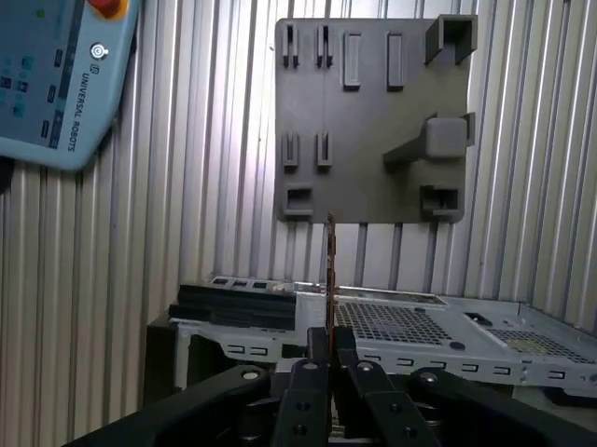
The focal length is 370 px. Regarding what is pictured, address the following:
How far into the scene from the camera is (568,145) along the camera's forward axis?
0.405 m

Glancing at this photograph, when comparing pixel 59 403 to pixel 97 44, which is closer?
pixel 97 44

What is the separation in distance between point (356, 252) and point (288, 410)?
0.331m

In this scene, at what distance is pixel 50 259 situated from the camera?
1.339 ft

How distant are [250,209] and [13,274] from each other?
10.92 inches

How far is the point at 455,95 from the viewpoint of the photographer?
0.394 meters

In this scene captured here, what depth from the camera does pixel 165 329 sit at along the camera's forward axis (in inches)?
9.58

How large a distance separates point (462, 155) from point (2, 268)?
484 millimetres

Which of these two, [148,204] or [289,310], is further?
[148,204]

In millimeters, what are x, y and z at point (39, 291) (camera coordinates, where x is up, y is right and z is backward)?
(-73, -295, -414)

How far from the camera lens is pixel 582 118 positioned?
0.403m

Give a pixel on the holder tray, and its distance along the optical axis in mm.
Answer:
(374,120), 394 mm

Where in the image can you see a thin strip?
[329, 270]

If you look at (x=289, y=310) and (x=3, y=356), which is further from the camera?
(x=3, y=356)

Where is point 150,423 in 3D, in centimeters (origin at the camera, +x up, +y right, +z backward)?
(-4.5, -3.4, -8.4)

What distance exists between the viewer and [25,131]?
370mm

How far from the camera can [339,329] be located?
0.509ft

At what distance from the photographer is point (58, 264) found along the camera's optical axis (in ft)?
1.345

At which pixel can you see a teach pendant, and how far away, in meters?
(57, 84), 0.368 meters

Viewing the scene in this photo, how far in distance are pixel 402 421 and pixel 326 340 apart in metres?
0.063
